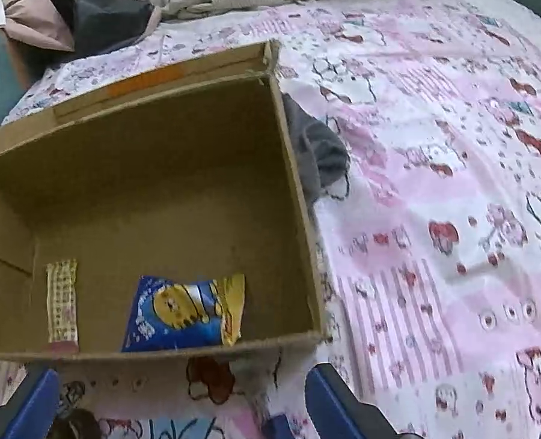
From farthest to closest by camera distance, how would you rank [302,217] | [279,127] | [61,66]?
1. [61,66]
2. [279,127]
3. [302,217]

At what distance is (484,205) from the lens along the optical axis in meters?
0.309

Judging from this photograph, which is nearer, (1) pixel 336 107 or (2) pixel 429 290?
(2) pixel 429 290

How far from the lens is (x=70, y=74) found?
750 mm

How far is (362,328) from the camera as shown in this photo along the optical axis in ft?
0.868

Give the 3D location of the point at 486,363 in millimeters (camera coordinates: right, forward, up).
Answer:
(163, 222, -93)

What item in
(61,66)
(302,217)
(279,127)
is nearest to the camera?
(302,217)

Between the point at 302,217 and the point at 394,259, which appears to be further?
the point at 394,259

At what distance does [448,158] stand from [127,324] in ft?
1.167

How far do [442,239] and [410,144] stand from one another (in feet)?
0.417

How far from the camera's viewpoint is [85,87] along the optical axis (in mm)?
657

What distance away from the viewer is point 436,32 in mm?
592

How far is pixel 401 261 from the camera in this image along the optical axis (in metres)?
0.295

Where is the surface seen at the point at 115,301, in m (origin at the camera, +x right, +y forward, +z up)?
(-0.134, 0.298, -0.071)

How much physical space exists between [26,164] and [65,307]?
0.140 metres

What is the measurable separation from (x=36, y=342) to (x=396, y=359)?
1.036ft

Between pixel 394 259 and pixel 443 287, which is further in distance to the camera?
pixel 394 259

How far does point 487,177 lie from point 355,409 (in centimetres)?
33.0

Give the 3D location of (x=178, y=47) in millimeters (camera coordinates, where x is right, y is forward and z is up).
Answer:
(-180, 741, 387)

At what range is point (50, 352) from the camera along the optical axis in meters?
0.274

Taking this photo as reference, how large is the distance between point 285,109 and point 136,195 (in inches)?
6.90

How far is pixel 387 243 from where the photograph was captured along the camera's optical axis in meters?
0.308

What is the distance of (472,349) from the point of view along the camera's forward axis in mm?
231
